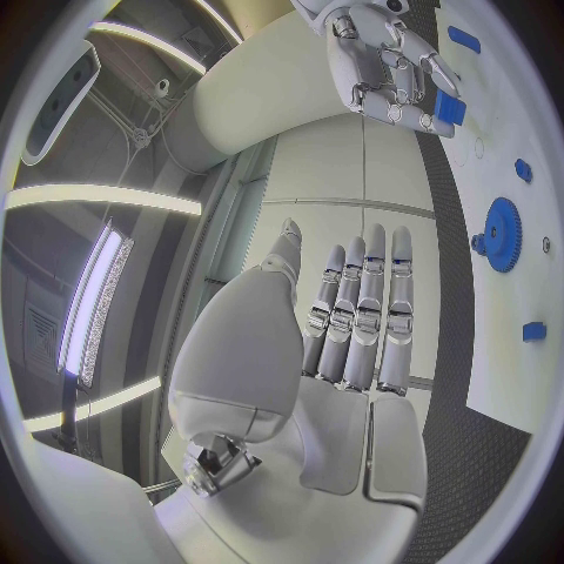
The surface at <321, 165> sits 1.18 m from the camera.
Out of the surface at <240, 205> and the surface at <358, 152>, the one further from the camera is the surface at <240, 205>.
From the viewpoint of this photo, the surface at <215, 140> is 1.32 m away.
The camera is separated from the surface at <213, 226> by 1.80 m.
